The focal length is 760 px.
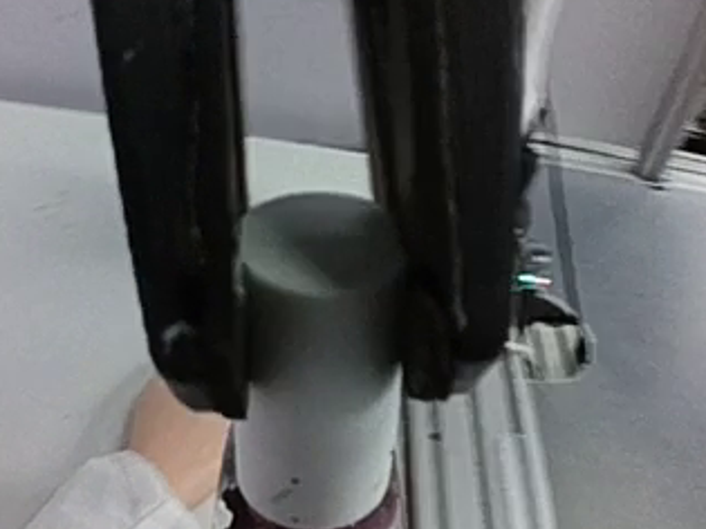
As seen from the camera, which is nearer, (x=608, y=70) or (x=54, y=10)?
(x=54, y=10)

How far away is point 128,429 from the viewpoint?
468 mm

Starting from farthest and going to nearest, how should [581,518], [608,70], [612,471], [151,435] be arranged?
[608,70]
[612,471]
[581,518]
[151,435]

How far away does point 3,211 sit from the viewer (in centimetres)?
59.1

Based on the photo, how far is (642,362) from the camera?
59.2 cm

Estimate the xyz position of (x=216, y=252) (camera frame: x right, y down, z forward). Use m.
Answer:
(-0.011, -0.001, 0.063)

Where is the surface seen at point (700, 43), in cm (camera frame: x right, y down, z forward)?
(36.2, -22.1, 71.3)

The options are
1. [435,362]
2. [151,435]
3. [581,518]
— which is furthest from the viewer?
[581,518]

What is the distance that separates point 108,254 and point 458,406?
29.0 cm

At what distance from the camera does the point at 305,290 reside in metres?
0.06

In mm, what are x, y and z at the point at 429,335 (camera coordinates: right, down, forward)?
(7, 6, 68)

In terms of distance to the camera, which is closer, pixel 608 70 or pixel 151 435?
pixel 151 435

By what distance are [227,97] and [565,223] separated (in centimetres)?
69.0

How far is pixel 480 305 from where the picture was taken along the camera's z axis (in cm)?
6.7

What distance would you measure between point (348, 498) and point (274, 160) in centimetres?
66.3

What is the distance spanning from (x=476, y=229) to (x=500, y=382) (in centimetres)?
49.8

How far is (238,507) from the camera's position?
0.255 ft

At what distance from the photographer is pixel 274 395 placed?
68 millimetres

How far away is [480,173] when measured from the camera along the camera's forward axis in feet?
0.21

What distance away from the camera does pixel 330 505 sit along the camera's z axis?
0.07 metres

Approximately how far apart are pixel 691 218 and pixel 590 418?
34.2 centimetres

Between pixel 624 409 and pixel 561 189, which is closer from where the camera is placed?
pixel 624 409

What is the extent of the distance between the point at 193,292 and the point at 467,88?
29 millimetres
